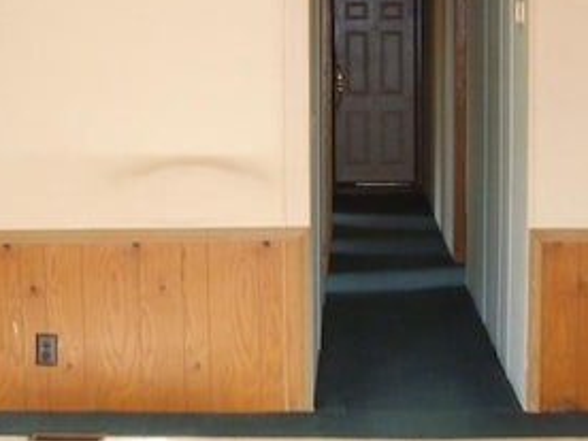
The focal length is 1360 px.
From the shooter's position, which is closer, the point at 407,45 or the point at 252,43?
the point at 252,43

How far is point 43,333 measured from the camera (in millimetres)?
5272

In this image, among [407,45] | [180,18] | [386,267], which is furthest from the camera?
[407,45]

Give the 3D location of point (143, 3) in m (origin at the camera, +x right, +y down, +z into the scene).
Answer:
(-0.56, -0.82, 5.11)

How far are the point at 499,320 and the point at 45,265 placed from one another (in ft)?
6.78

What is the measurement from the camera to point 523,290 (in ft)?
17.5

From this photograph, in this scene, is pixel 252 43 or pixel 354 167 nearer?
pixel 252 43

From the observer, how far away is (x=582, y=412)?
205 inches

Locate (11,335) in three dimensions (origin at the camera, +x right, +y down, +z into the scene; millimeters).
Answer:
(-1090, 444, 5282)

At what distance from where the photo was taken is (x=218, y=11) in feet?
16.8

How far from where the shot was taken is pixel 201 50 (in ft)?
16.8

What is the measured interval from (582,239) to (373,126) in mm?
7073

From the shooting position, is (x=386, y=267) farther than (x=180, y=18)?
Yes

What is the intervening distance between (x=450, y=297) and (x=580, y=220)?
2.30 meters

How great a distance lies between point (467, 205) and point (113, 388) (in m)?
2.85

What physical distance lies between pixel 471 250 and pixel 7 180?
9.66ft

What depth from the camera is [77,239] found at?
5.22 m

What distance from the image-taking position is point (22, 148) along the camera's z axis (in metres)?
5.20

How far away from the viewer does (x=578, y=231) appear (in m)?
5.15

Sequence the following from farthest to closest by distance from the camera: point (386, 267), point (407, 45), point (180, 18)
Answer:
point (407, 45) → point (386, 267) → point (180, 18)

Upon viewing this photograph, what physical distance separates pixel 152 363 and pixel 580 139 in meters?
1.85

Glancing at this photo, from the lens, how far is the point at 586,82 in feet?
16.8

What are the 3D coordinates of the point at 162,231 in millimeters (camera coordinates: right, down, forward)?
(-499, 40, 5202)
